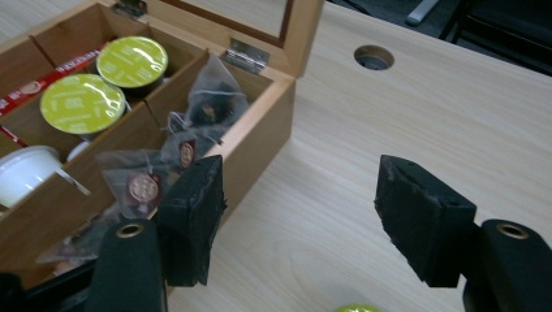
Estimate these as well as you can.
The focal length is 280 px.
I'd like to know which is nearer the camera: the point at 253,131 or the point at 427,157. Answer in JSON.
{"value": "point at 253,131"}
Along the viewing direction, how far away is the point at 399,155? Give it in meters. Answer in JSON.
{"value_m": 0.270}
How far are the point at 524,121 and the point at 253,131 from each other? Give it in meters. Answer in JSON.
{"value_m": 0.296}
